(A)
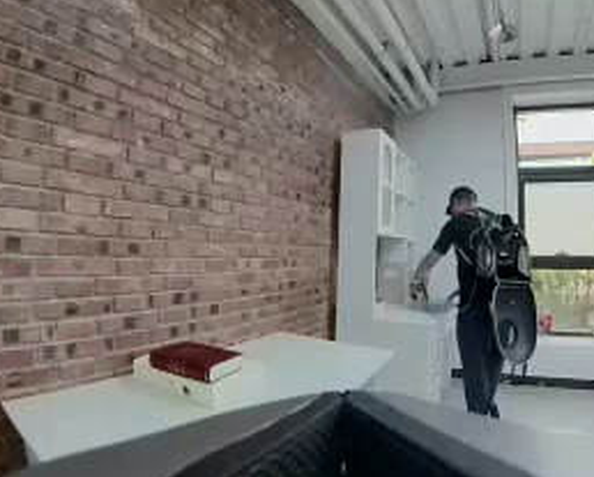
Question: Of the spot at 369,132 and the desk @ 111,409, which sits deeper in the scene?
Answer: the spot at 369,132

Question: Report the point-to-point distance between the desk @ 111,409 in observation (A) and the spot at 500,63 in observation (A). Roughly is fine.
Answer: 12 ft

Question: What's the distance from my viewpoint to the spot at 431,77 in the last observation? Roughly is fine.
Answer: 10 ft

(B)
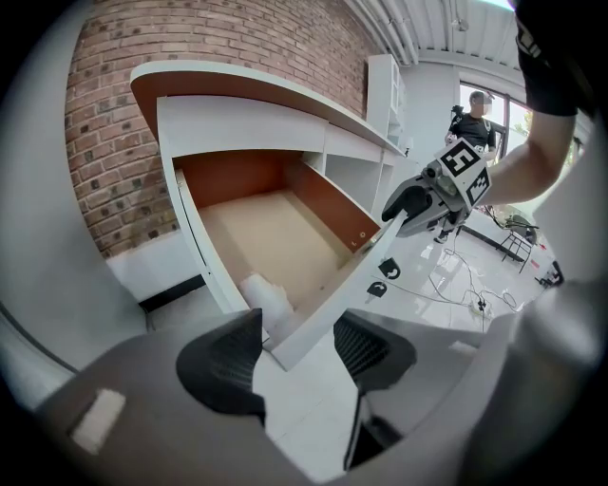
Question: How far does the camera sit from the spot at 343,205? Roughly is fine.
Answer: 1 ft

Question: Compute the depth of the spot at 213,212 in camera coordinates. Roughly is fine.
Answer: 1 ft

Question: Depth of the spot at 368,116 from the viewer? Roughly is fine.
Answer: 4 ft

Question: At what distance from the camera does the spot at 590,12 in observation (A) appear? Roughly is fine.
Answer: 6 ft

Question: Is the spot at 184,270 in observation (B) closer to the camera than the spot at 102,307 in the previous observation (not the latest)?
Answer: yes

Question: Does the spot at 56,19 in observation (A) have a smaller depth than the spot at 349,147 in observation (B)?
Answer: no

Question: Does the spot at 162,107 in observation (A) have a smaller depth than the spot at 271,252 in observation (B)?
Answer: no

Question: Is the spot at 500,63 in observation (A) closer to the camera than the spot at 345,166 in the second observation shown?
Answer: no

